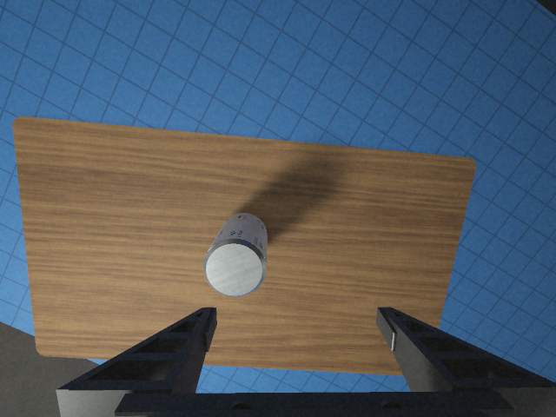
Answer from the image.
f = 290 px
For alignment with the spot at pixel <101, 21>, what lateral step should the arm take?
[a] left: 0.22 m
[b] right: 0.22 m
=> a
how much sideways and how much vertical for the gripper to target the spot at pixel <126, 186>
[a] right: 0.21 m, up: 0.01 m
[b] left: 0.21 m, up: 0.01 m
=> b
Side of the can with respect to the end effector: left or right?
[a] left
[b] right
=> a
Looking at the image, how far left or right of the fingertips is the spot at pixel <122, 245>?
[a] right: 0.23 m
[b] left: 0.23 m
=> b
